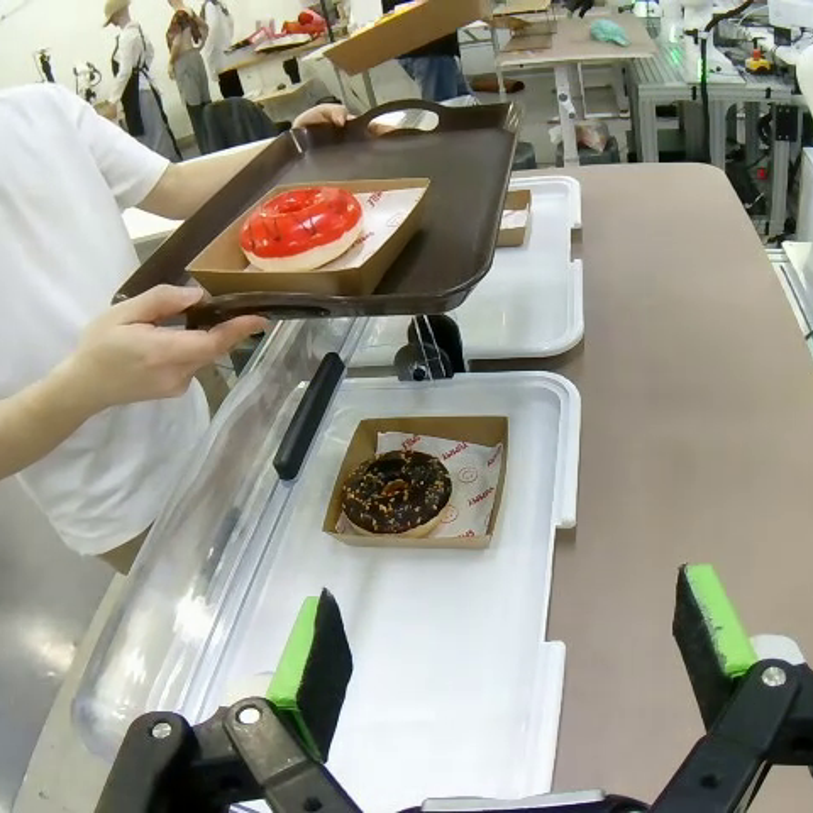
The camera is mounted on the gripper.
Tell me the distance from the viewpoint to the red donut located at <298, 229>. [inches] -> ~16.2in
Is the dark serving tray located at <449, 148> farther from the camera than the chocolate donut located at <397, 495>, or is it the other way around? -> The dark serving tray
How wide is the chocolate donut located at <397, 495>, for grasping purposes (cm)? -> ~9.1cm
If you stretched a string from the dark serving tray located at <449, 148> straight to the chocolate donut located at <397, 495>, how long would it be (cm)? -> ~35.4cm
